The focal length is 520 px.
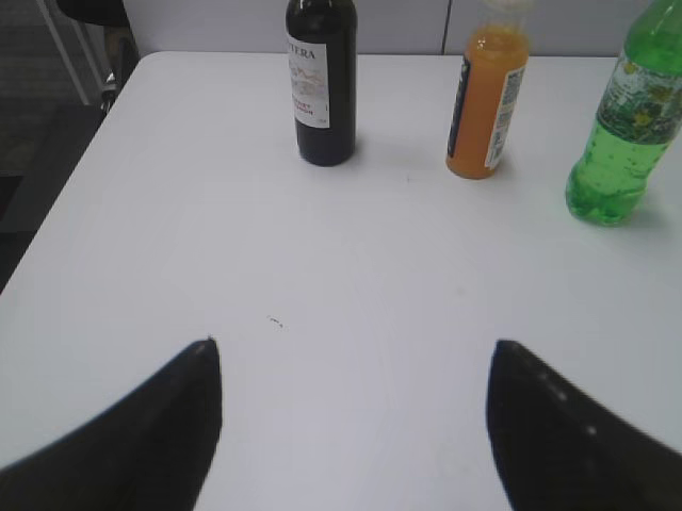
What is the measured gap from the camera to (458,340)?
14.81 inches

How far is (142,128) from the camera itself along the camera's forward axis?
53.3 centimetres

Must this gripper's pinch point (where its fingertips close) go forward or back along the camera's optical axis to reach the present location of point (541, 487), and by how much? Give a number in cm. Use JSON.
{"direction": "back", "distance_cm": 2.9}

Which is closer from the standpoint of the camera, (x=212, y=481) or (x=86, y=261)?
(x=212, y=481)

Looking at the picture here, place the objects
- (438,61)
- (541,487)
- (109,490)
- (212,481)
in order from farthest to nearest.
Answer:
(438,61) > (212,481) > (541,487) > (109,490)

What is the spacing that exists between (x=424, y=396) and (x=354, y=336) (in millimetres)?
64

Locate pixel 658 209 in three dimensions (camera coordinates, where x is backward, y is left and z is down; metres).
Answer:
(-0.476, -0.283, -0.029)

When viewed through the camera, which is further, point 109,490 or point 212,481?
point 212,481

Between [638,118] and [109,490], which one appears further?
[638,118]

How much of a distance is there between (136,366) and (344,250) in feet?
0.580

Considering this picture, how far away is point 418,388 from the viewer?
1.149 feet

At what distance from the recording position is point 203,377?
105 millimetres

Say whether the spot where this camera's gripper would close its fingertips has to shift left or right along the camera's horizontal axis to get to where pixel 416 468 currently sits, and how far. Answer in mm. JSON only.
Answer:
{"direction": "right", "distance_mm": 41}

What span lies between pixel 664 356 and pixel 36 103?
202.8 cm

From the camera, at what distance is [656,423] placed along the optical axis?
1.109 ft

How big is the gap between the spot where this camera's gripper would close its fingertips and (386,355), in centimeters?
25.2

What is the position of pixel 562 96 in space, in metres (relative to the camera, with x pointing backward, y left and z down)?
(-0.601, -0.249, -0.165)

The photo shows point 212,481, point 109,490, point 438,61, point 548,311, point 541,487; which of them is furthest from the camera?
point 438,61

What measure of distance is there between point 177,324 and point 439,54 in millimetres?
467

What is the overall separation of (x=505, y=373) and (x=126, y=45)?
688 mm

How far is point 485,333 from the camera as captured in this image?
1.247ft

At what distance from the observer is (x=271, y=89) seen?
0.588 metres

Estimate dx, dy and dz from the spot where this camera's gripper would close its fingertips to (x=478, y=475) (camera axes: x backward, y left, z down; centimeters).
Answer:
(-19.4, -7.8, 10.7)

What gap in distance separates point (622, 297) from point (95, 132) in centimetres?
53.4

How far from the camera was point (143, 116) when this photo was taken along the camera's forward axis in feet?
1.789

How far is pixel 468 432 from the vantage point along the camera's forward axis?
331 mm

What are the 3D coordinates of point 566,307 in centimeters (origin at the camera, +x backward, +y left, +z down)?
(-39.8, -16.8, 5.0)
